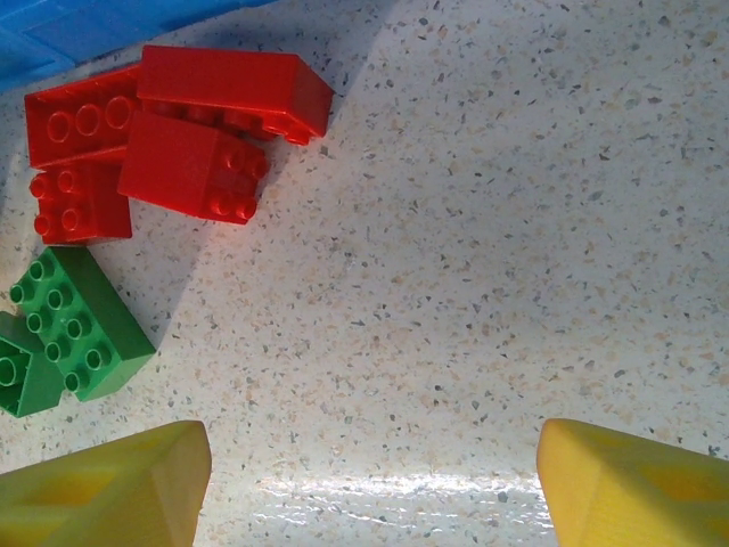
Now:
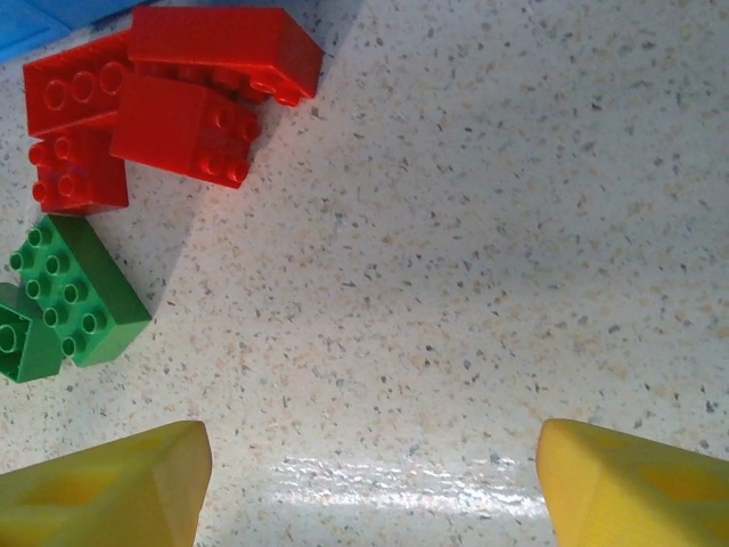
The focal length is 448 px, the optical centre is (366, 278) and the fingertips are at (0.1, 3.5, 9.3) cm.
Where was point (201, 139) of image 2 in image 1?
[211, 180]
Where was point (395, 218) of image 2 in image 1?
[405, 259]
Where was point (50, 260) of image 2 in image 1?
[53, 294]
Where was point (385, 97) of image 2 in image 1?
[395, 139]
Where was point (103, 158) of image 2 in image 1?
[107, 191]
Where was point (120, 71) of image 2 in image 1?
[126, 106]
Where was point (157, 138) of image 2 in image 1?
[167, 178]
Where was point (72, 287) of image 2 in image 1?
[75, 322]
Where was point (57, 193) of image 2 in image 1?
[60, 226]
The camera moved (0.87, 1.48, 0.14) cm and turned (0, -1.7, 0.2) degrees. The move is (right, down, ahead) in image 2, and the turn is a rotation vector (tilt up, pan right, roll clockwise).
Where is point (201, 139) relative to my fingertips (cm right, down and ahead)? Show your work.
Same point in image 1: (211, 180)
Lens distortion: small
Without the rotation = (211, 180) rotated by (0, 1.7, -0.2) degrees = (225, 181)
Parallax in y = 181 - 139 = 42 px
Pixels from centre = 181 - 278 = -97 px
Depth = (focal length * move down - pixels from centre * move ahead) / parallax = (448 * 1.48 - (-97) * 0.14) / 42 = (663.04 - (-13.58)) / 42 = 676.62 / 42 = 16.1 cm
Right of the camera = (x - centre x) * depth / focal length = (201 - 366) * 16.1 / 448 = -5.9 cm
Down from the camera = (y - centre y) * depth / focal length = (139 - 278) * 16.1 / 448 = -5.0 cm
Offset = (right, down, depth) - fingertips = (-5.9, -5.0, 16.1) - (0.1, 3.5, 9.3) = (-6.0, -8.5, 6.8) cm
Between the fingers? no
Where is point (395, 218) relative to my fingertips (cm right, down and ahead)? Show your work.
Same point in image 1: (405, 259)
Lens distortion: small
Without the rotation = (405, 259) rotated by (0, 1.7, -0.2) degrees = (418, 259)
Parallax in y = 259 - 218 = 41 px
Pixels from centre = 259 - 278 = -19 px
Depth = (focal length * move down - pixels from centre * move ahead) / parallax = (448 * 1.48 - (-19) * 0.14) / 41 = (663.04 - (-2.66)) / 41 = 665.7 / 41 = 16.2 cm
Right of the camera = (x - centre x) * depth / focal length = (395 - 366) * 16.2 / 448 = 1.0 cm
Down from the camera = (y - centre y) * depth / focal length = (218 - 278) * 16.2 / 448 = -2.2 cm
Offset = (right, down, depth) - fingertips = (1.0, -2.2, 16.2) - (0.1, 3.5, 9.3) = (0.9, -5.7, 6.9) cm
Between the fingers? no
